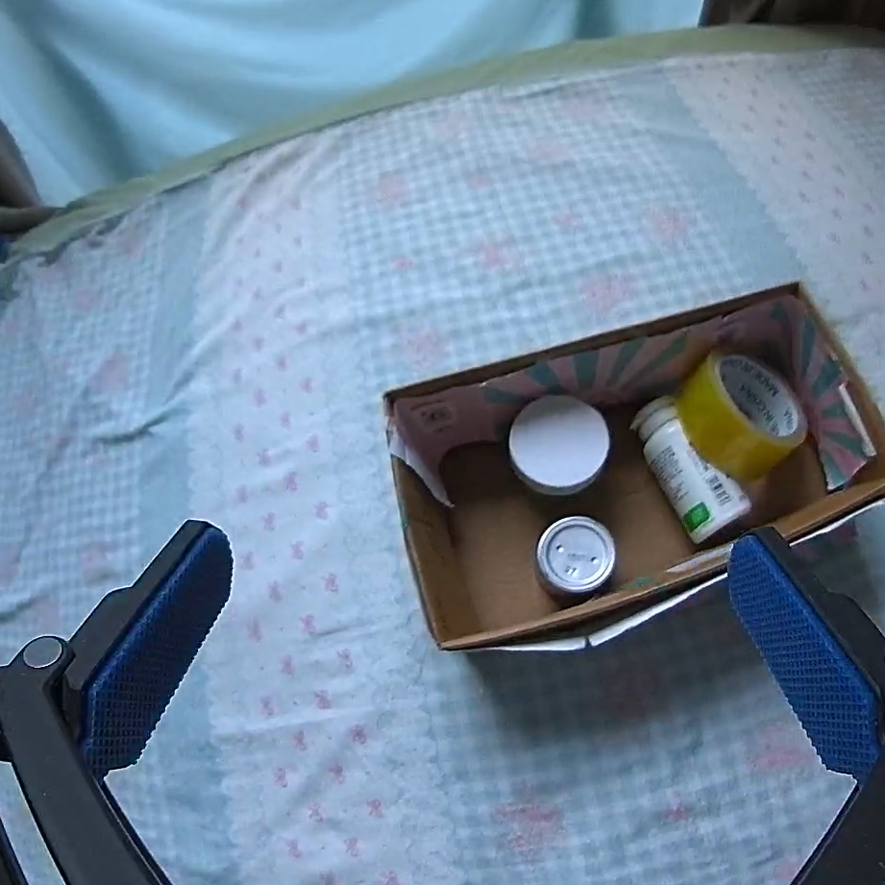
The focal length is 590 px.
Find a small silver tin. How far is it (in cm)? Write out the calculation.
Location: (577, 556)
Edges: (536, 557), (616, 557)
Apparent size = 616 - 536 = 80 px
Real size ≈ 5.5 cm
Distance from the camera = focal length × real size / apparent size = 590 × 5.5 / 80 = 40.6 cm
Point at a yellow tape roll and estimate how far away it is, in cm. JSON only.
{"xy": [743, 412], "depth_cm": 42.0}
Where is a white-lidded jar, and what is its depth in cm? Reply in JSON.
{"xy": [560, 443], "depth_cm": 42.0}
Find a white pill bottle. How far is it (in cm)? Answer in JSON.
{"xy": [690, 475], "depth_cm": 41.0}
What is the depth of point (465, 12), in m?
0.80
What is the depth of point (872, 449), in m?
0.35
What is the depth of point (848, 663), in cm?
6.6
